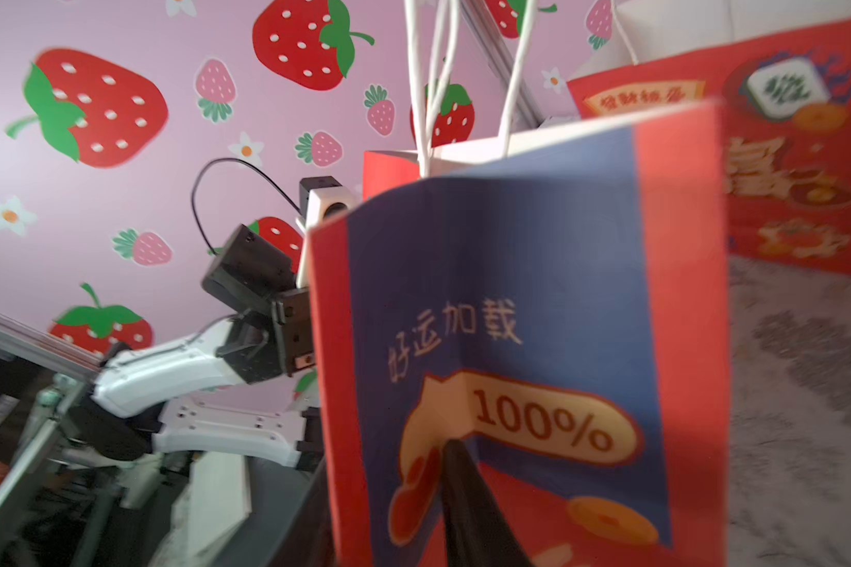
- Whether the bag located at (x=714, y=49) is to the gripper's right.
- Yep
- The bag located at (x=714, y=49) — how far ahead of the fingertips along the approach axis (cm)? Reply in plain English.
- For the fingertips to be even with the bag located at (x=714, y=49), the arm must advance 24.5 cm.
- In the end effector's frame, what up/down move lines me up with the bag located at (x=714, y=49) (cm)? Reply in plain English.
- The TCP, moving up or down in gripper coordinates to center on the bag located at (x=714, y=49), needs to go 10.8 cm up.
